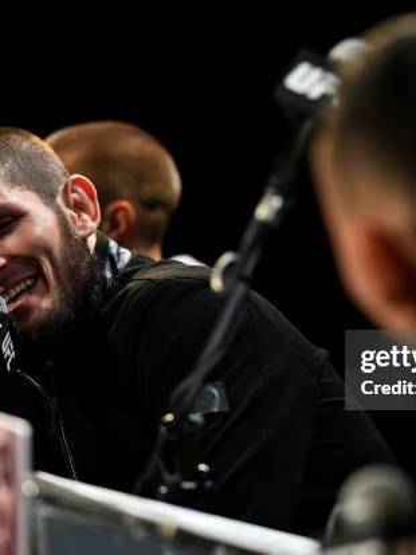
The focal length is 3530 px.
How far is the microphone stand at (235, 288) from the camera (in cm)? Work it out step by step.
Opposite edges: (308, 117), (163, 500)
True size parallel to the image plane ≈ 33.1 cm
Size in the image = √((308 − 163)² + (500 − 117)²) = 410 px
Distance from the camera = focal length × true size ÷ size in the image = 3530 × 33.1 ÷ 410 = 285.0 cm
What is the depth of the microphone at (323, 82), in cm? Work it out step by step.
Opposite edges: (352, 37), (292, 123)
True size parallel to the image plane ≈ 8.5 cm
Size in the image = √((352 − 292)² + (123 − 37)²) = 105 px
Distance from the camera = focal length × true size ÷ size in the image = 3530 × 8.5 ÷ 105 = 285.8 cm
